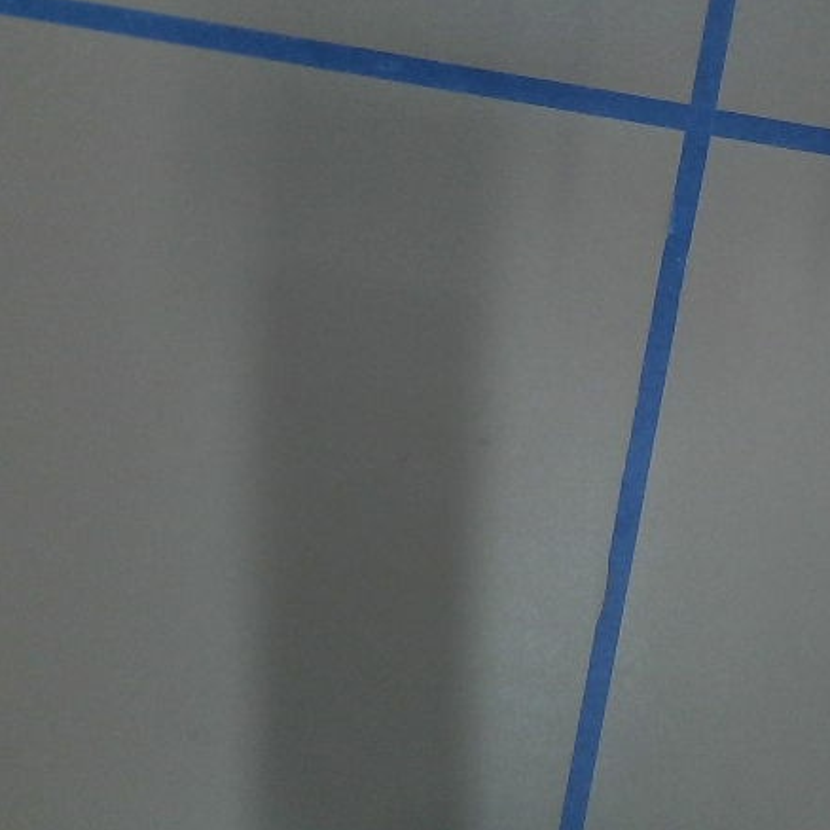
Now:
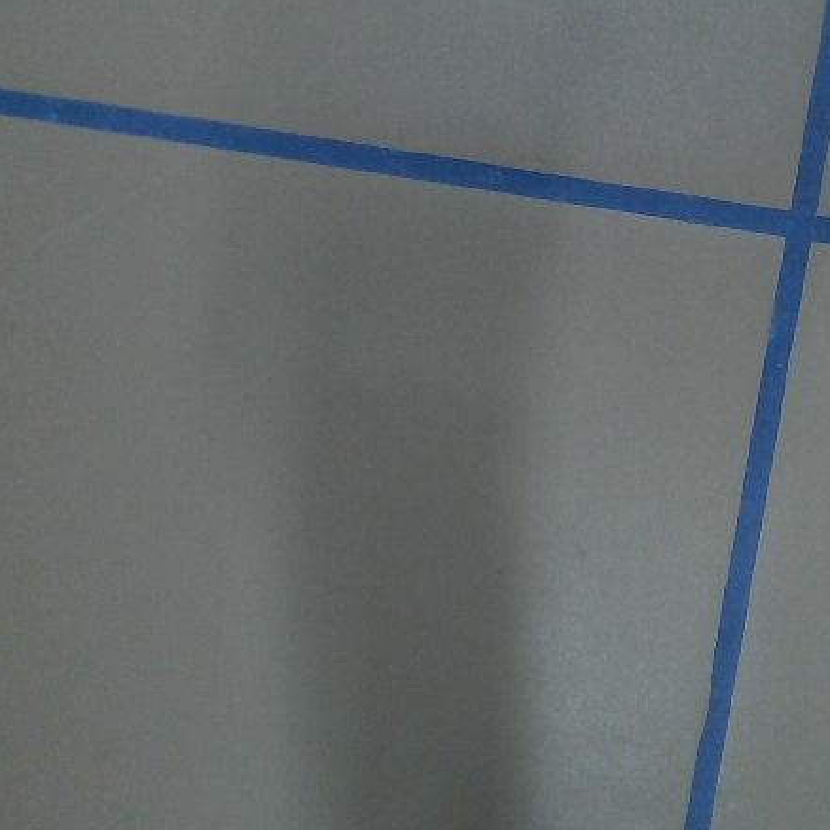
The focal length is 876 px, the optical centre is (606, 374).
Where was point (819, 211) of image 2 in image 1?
[718, 105]
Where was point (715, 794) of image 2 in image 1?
[613, 673]
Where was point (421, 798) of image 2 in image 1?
[332, 676]
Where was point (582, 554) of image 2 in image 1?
[485, 443]
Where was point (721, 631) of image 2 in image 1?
[619, 519]
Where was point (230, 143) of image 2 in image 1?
[127, 29]
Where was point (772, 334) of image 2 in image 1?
[670, 228]
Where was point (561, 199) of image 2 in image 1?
[461, 90]
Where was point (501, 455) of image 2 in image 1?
[404, 346]
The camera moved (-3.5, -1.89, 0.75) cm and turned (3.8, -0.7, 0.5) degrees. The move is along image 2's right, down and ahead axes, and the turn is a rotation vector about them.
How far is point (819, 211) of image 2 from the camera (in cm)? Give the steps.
Same point in image 1: (718, 105)
Lens distortion: small
Without the rotation = (718, 105) rotated by (-3.8, 0.7, -0.5) degrees = (725, 166)
Shift in x = 725 - 819 = -94 px
Pixels from centre = 725 - 606 = 119 px
Depth = (focal length * move right - pixels from centre * move ahead) / shift = (876 * (-3.5) - 119 * 0.75) / (-94) = (-3066 - 89.25) / (-94) = -3155.25 / (-94) = 33.6 cm
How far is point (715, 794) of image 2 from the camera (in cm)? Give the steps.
Same point in image 1: (613, 673)
Lens distortion: small
Without the rotation = (613, 673) rotated by (-3.8, 0.7, -0.5) degrees = (627, 739)
Shift in x = 627 - 715 = -88 px
Pixels from centre = 627 - 606 = 21 px
Depth = (focal length * move right - pixels from centre * move ahead) / shift = (876 * (-3.5) - 21 * 0.75) / (-88) = (-3066 - 15.75) / (-88) = -3081.75 / (-88) = 35.0 cm
